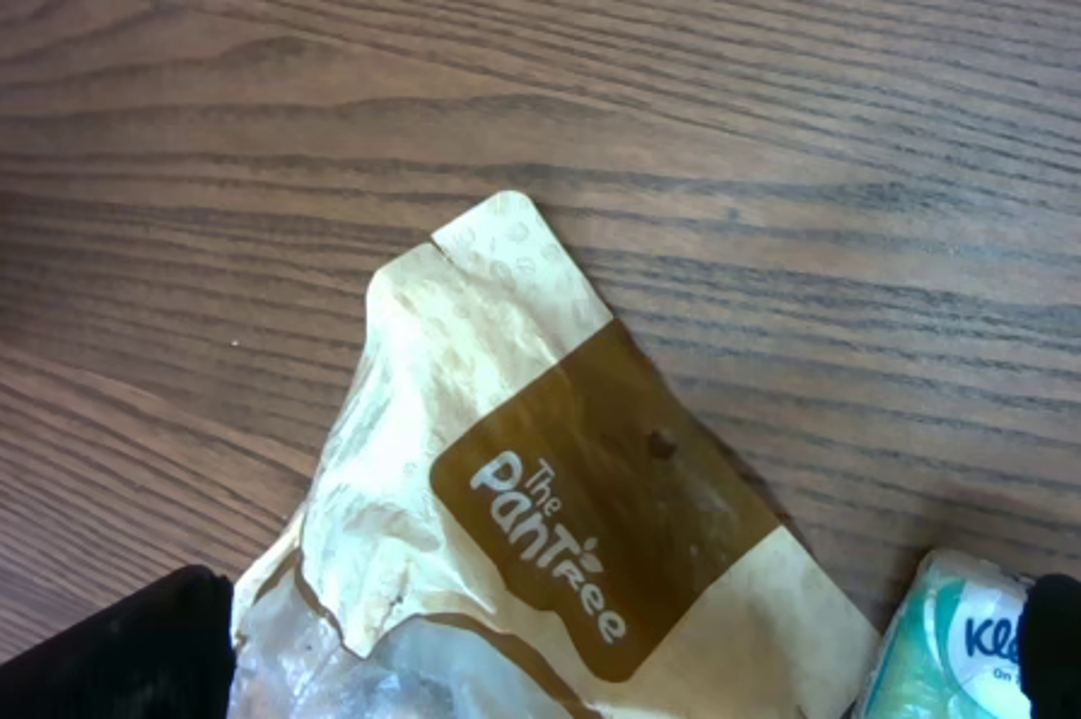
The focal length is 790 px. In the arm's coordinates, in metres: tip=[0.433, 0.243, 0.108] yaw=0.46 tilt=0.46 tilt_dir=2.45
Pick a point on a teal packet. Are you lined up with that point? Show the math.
Teal packet: pixel (944, 712)
Going straight down, the gripper lands at: (727, 455)
Offset right in the image: about 0.051 m
Offset up in the image: about -0.051 m
Image right, in the arm's axes = (cos(yaw), sin(yaw)) = (cos(0.46), sin(0.46)) = (0.896, 0.444)
Image up, in the arm's axes = (-sin(yaw), cos(yaw)) = (-0.444, 0.896)
Move = offset right * image right + offset up * image up = 0.051 * (0.896, 0.444) + (-0.051) * (-0.444, 0.896) = (0.068, -0.023) m
Goal = tip + move = (0.433, 0.243) + (0.068, -0.023) = (0.501, 0.220) m
Length of the move = sqrt(0.068^2 + (-0.023)^2) = 0.072 m
Lined up (within 0.02 m)? 0.072 >= 0.02, so no
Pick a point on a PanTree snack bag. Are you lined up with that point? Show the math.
PanTree snack bag: pixel (532, 594)
Going straight down, the gripper lands at: (727, 455)
Offset right in the image: about -0.041 m
Offset up in the image: about -0.028 m
Image right, in the arm's axes = (cos(yaw), sin(yaw)) = (cos(0.46), sin(0.46)) = (0.896, 0.444)
Image up, in the arm's axes = (-sin(yaw), cos(yaw)) = (-0.444, 0.896)
Move = offset right * image right + offset up * image up = -0.041 * (0.896, 0.444) + (-0.028) * (-0.444, 0.896) = (-0.024, -0.043) m
Goal = tip + move = (0.433, 0.243) + (-0.024, -0.043) = (0.409, 0.200) m
Length of the move = sqrt((-0.024)^2 + (-0.043)^2) = 0.049 m
Lined up (within 0.02 m)? 0.049 >= 0.02, so no
